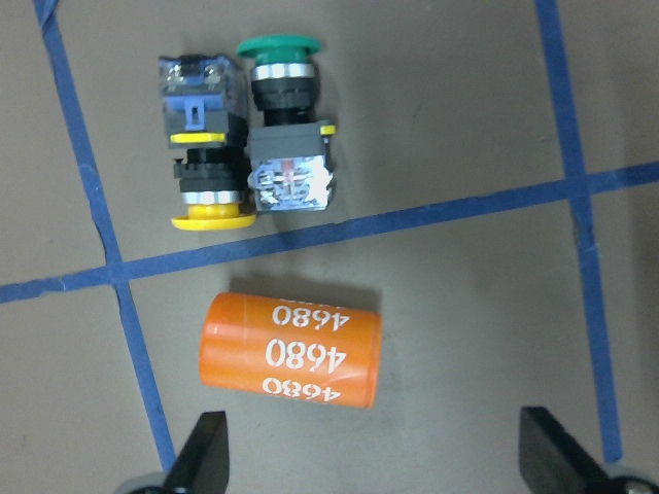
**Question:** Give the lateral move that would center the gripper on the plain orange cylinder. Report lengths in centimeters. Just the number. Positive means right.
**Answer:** -2.8

